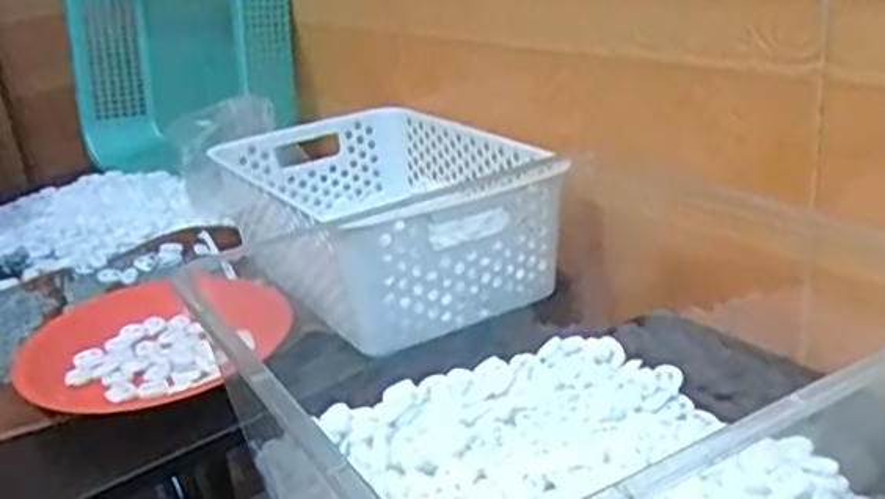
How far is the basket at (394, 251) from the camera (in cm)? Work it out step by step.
Edge pixels: (214, 163), (569, 163)
Actual size ~ 30.9 cm
Size in pixels = 569 - 214 = 355 px
Focal length ~ 900 px
Depth = focal length * actual size / size in pixels = 900 * 30.9 / 355 = 78.3 cm
